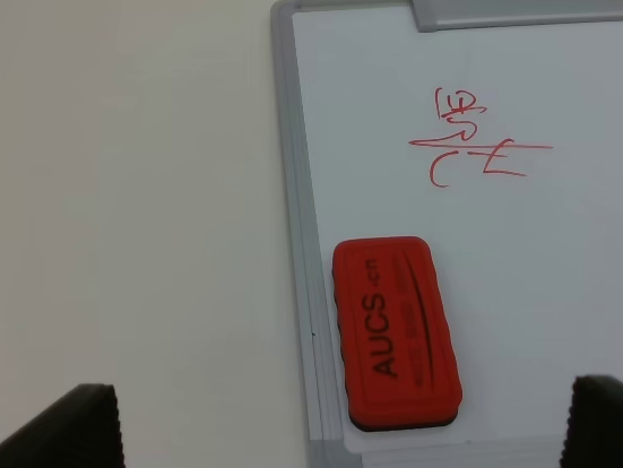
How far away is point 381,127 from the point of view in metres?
0.497

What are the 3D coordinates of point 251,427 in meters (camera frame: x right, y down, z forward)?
(-0.031, 0.101, 0.359)

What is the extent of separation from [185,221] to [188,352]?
95 mm

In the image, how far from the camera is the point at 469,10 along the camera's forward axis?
571 millimetres

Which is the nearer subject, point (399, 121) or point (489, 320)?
point (489, 320)

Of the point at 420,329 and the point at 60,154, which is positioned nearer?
the point at 420,329

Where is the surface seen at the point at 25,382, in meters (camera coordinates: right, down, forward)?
(-0.153, 0.080, 0.373)

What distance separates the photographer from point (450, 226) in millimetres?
442

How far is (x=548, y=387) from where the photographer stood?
37.4cm

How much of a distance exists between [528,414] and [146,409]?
201mm

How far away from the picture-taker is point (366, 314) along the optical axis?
0.379m

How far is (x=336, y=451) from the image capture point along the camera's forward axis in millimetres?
351

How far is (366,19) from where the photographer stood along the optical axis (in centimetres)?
57.4

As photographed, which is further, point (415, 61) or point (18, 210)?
point (415, 61)

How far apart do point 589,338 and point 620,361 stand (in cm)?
1.9

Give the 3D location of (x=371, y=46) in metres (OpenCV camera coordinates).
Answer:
(0.048, -0.151, 0.553)

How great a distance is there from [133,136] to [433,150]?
0.212 m

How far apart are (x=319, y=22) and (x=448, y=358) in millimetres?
326

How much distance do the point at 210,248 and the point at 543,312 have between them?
0.667ft

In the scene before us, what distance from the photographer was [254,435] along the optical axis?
1.170ft

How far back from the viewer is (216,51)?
1.799 ft
